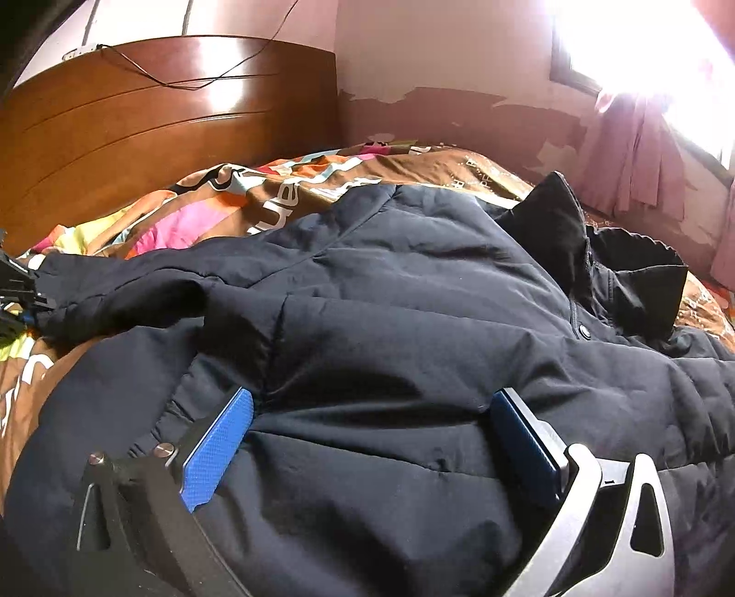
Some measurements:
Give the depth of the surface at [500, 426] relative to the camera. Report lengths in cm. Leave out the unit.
9.6
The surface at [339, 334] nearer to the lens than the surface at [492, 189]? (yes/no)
Yes
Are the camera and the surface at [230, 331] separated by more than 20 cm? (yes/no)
No
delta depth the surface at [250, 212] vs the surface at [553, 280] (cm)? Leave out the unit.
20.3
